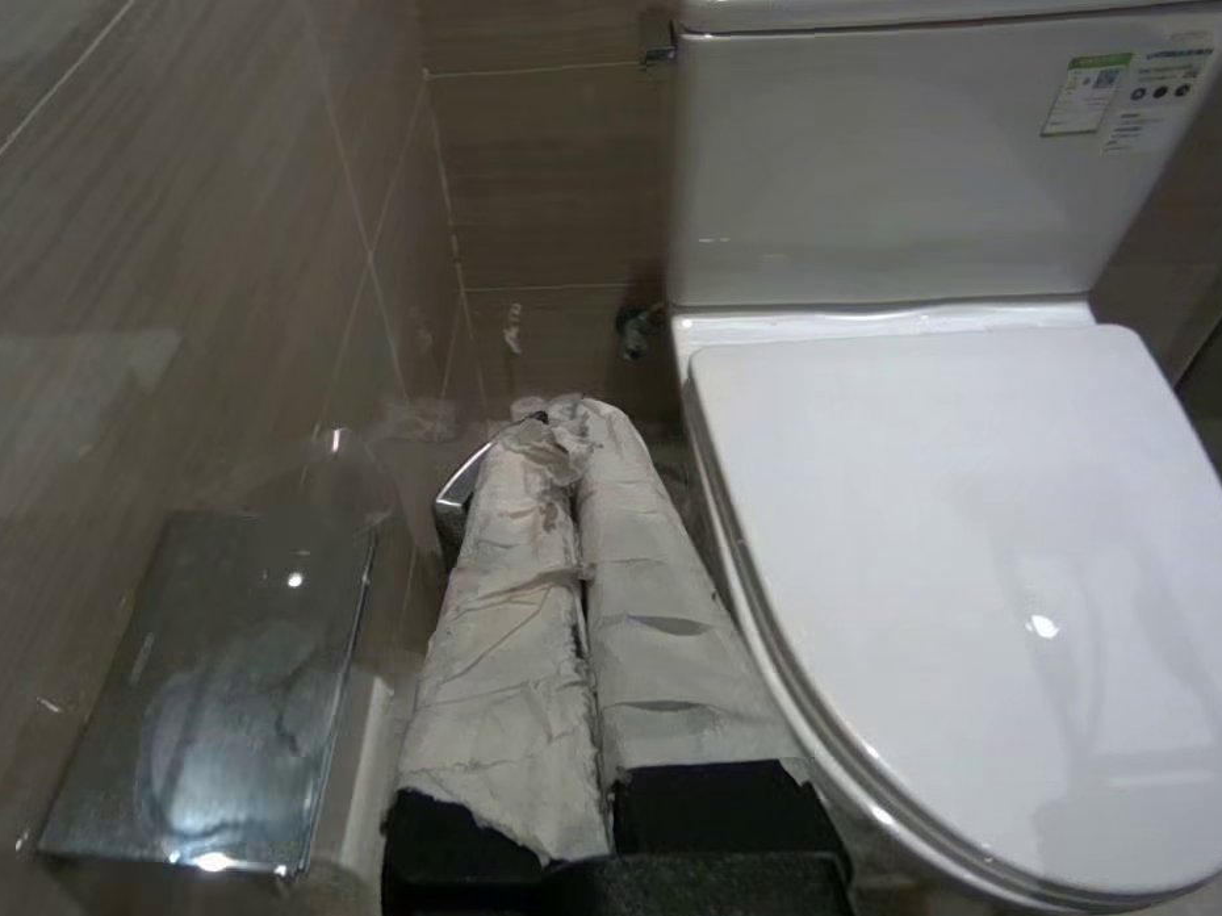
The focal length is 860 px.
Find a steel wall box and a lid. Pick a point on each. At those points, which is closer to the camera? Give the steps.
Steel wall box: at (216, 684), depth ≈ 35.5 cm
Lid: at (978, 580), depth ≈ 62.2 cm
Compare the depths: 35.5 < 62.2
Closer: steel wall box
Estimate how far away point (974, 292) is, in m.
0.84
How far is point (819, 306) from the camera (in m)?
0.87
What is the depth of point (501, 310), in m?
1.26
